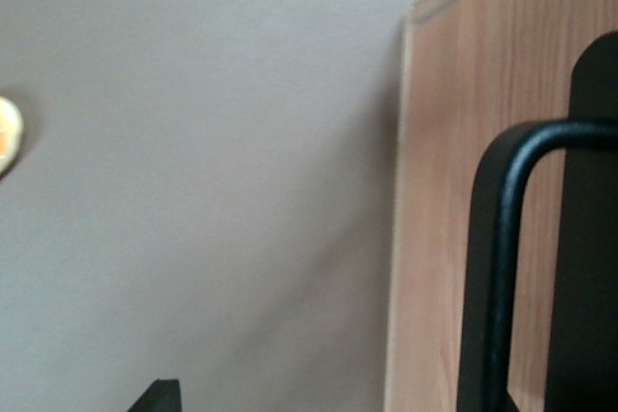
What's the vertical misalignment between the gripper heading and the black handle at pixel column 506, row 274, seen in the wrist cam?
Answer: 4.5 cm up
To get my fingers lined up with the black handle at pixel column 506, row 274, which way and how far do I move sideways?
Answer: 4.5 cm right
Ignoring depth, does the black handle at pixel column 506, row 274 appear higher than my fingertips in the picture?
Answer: yes
